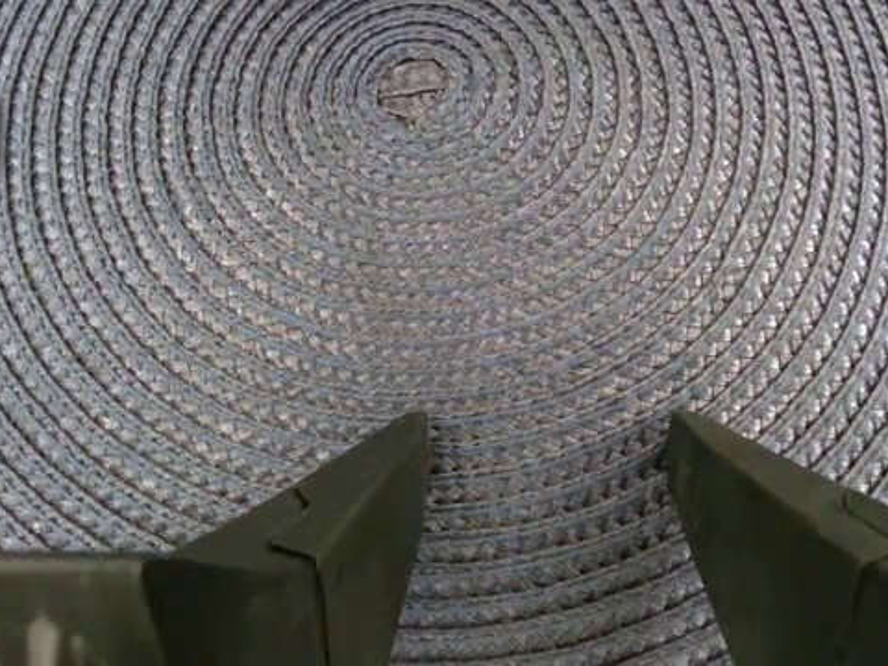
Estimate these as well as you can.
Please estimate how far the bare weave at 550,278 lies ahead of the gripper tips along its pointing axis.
Roughly 0.019 metres.
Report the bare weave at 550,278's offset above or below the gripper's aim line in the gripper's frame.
Up by 0.026 metres.
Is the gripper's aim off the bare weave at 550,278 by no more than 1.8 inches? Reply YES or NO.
YES
